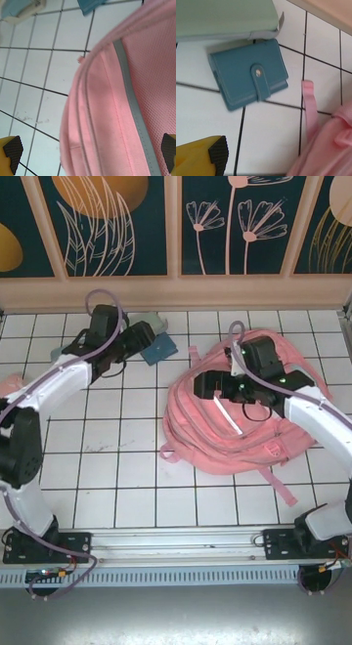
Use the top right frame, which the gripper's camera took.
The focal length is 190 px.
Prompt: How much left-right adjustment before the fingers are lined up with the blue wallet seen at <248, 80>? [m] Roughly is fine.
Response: left by 0.06

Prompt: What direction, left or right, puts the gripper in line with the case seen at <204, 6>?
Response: left

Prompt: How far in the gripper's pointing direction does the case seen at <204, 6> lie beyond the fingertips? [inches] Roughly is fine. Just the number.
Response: 6

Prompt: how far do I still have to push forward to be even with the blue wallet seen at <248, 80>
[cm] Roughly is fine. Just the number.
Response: 16

